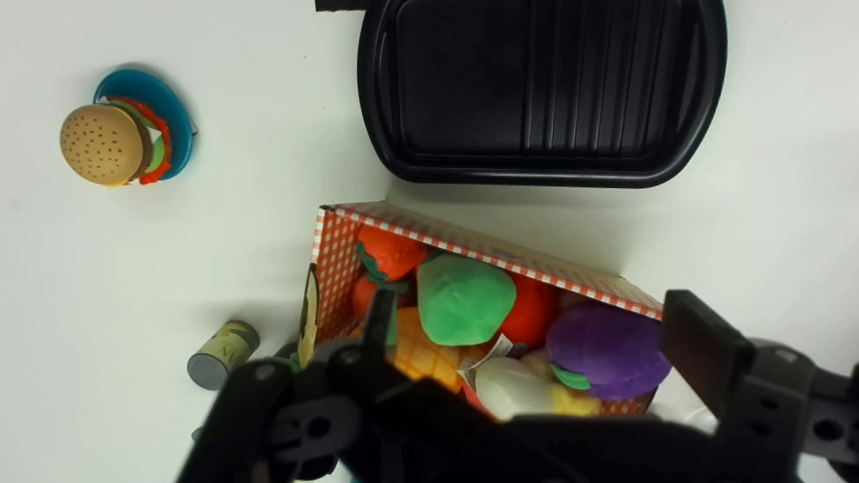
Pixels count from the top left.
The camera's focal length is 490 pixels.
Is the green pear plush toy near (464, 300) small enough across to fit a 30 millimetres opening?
no
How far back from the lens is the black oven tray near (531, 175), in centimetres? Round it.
approximately 38 centimetres
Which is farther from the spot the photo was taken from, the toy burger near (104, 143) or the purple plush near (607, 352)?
the toy burger
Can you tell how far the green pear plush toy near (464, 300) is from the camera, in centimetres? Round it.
approximately 32 centimetres
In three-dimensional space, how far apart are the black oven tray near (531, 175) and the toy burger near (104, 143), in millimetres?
approximately 341 millimetres
